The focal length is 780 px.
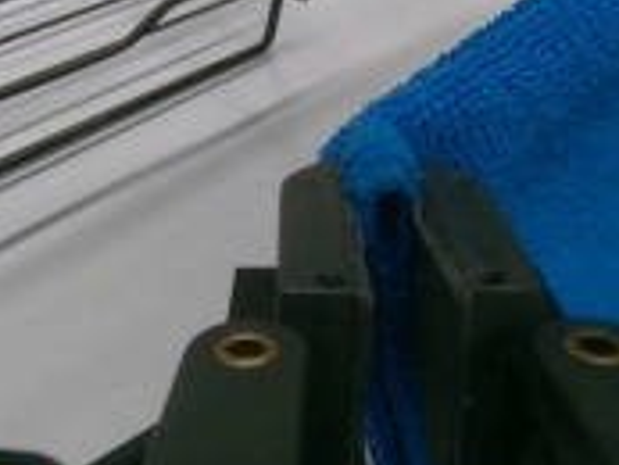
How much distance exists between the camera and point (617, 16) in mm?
129

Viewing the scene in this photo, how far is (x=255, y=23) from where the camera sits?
301 millimetres

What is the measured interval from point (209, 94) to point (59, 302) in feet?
0.315

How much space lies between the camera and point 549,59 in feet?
0.390

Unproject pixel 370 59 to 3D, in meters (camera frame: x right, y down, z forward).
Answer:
(0.024, -0.068, 0.298)

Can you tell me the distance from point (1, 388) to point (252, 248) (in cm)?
7.9

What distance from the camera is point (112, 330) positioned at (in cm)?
20.9

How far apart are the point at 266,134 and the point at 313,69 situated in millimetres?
41

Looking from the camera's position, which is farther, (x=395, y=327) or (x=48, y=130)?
(x=48, y=130)

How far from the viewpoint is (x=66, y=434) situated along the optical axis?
19.1 centimetres

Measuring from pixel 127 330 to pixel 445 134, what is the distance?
13.1cm

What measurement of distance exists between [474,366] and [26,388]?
15.2cm

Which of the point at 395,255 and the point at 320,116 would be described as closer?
the point at 395,255

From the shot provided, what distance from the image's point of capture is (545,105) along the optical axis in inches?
4.67

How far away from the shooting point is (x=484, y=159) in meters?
0.110

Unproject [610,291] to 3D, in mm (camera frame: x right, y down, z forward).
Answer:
(56, 11, 146)

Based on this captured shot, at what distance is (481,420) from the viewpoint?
73 millimetres

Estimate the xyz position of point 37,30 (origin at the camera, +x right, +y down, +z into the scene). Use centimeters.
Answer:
(-9.9, -7.4, 27.8)

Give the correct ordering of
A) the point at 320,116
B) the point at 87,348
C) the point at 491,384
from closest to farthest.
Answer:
the point at 491,384 < the point at 87,348 < the point at 320,116

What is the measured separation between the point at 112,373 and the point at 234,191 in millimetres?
72

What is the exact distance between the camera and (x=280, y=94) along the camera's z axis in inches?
10.93

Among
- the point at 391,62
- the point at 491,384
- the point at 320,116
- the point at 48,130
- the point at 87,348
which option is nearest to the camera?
the point at 491,384

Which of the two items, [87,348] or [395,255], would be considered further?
[87,348]
